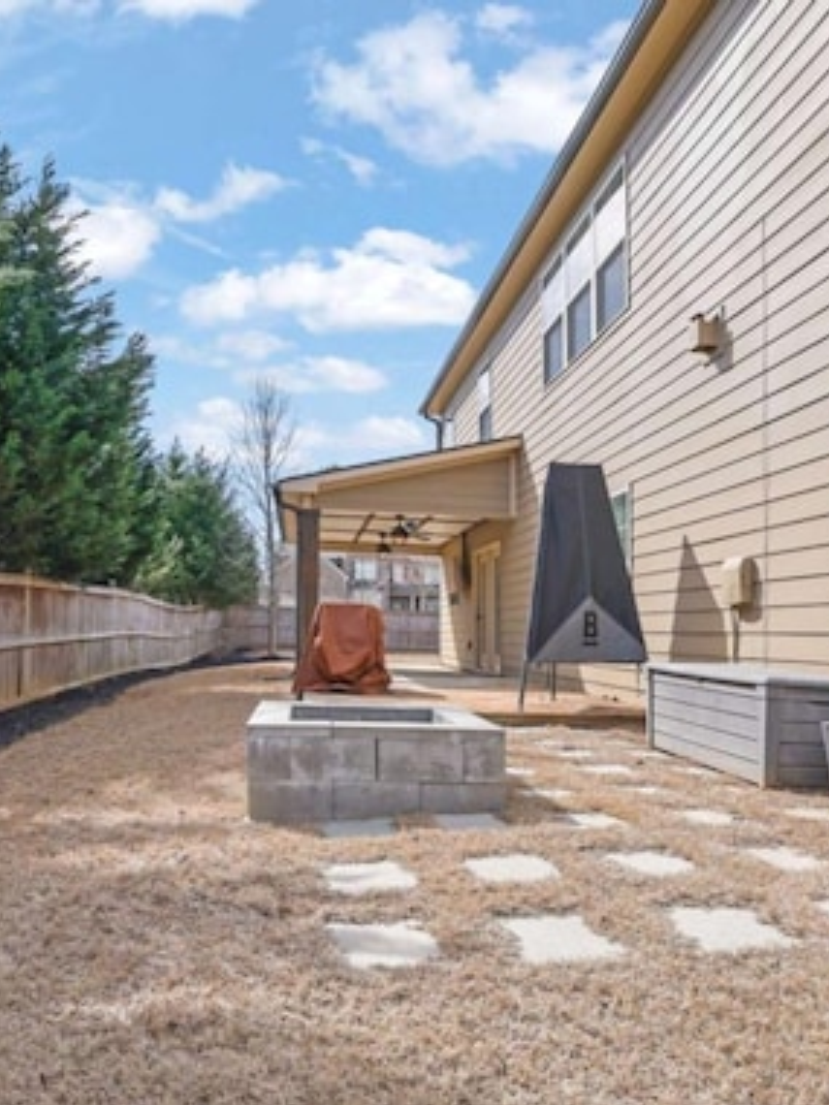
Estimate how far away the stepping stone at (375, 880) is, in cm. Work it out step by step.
Endpoints: (323, 881), (415, 875)
Real size ≈ 32.3 cm
Size in pixels = √((415 − 323)² + (881 − 875)²) = 92 px
Focal length ≈ 890 px
Depth = focal length × real size / size in pixels = 890 × 32.3 / 92 = 312.5 cm
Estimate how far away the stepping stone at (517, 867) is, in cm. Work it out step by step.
Endpoints: (468, 871), (555, 867)
Real size ≈ 31.2 cm
Size in pixels = √((555 − 468)² + (871 − 867)²) = 87 px
Depth = focal length × real size / size in pixels = 890 × 31.2 / 87 = 319.2 cm
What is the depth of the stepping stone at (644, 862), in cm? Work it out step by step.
Endpoints: (605, 859), (694, 868)
Real size ≈ 32.7 cm
Size in pixels = √((694 − 605)² + (868 − 859)²) = 89 px
Depth = focal length × real size / size in pixels = 890 × 32.7 / 89 = 327.0 cm
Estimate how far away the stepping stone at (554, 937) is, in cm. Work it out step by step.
Endpoints: (518, 953), (622, 948)
Real size ≈ 29.6 cm
Size in pixels = √((622 − 518)² + (953 − 948)²) = 104 px
Depth = focal length × real size / size in pixels = 890 × 29.6 / 104 = 253.3 cm
